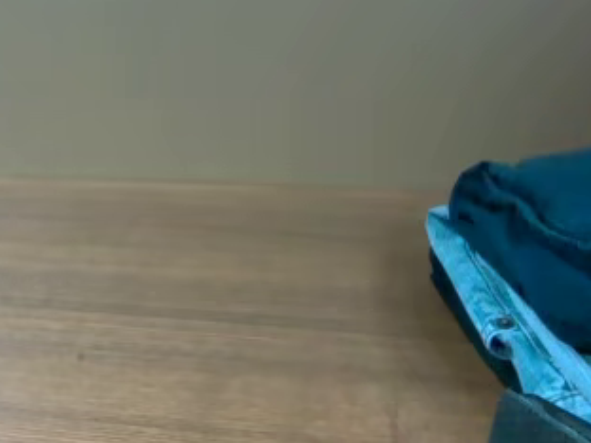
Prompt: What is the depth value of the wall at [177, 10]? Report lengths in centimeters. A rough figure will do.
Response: 55

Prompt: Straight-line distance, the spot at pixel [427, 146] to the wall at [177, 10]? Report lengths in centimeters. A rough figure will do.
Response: 28

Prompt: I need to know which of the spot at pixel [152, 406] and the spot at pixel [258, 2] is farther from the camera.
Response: spot at pixel [258, 2]

